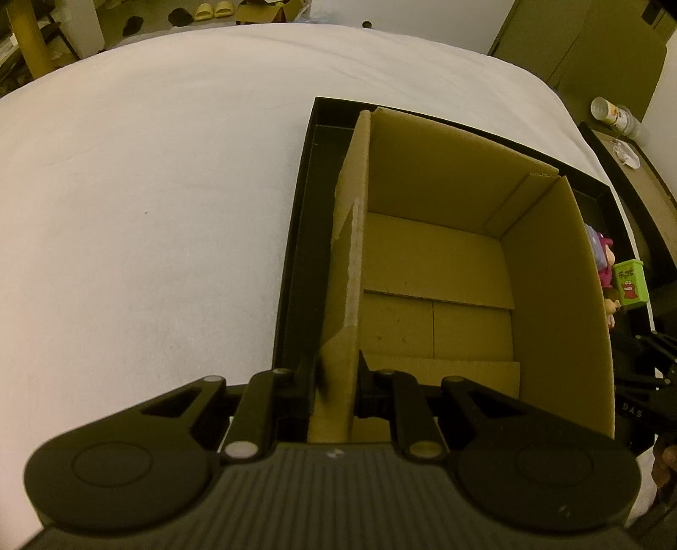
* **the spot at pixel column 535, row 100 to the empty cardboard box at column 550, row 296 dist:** 16.8 inches
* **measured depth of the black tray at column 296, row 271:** 8.9 inches
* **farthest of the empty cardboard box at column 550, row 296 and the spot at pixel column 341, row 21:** the spot at pixel column 341, row 21
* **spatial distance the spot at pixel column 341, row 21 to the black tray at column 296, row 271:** 55.8 inches
